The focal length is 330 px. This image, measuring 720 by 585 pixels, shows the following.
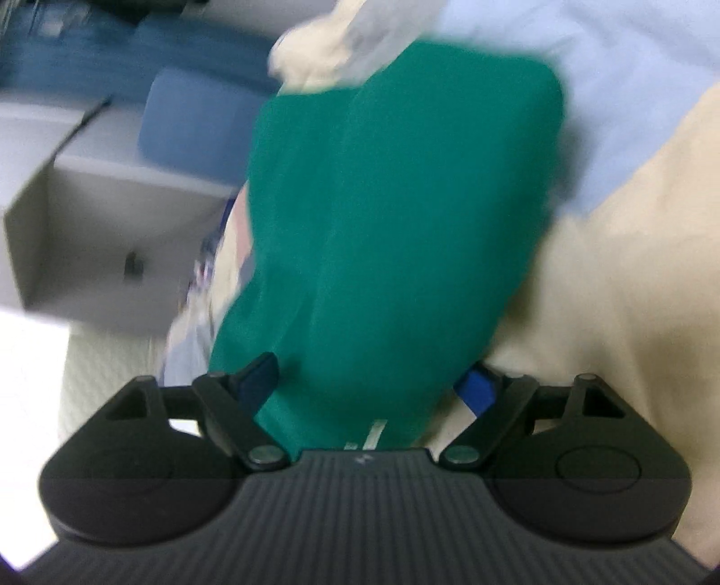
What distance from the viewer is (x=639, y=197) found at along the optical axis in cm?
9.7

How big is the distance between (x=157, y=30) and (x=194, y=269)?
5.393ft

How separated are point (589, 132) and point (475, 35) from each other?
105 mm

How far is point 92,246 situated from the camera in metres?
1.194

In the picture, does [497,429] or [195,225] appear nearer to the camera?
[497,429]

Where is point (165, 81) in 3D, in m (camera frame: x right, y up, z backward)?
(-0.814, 0.826, -1.008)

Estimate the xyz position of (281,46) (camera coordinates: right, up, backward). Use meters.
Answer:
(-0.130, 0.367, -0.412)

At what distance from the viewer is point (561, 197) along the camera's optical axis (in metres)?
0.126

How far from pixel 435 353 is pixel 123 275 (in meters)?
1.610

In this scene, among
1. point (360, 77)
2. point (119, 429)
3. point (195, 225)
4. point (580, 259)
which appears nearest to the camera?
point (119, 429)

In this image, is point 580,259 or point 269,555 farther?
point 580,259

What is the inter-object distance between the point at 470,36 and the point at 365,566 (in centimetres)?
24.6

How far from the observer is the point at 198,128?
1.187 metres

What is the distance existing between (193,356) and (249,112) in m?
1.037

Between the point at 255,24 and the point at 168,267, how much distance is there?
67.74 inches

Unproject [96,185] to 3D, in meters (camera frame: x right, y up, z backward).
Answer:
(-1.172, 0.433, -1.077)

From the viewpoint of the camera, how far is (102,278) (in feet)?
3.863

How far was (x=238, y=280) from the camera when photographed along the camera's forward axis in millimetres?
572

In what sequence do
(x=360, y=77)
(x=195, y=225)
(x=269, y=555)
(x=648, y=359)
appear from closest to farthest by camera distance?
(x=269, y=555) < (x=648, y=359) < (x=360, y=77) < (x=195, y=225)

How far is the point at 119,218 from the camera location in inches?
47.54

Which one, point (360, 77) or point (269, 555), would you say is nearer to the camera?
point (269, 555)

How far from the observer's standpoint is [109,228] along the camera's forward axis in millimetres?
1203

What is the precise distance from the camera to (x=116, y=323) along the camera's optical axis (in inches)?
41.94
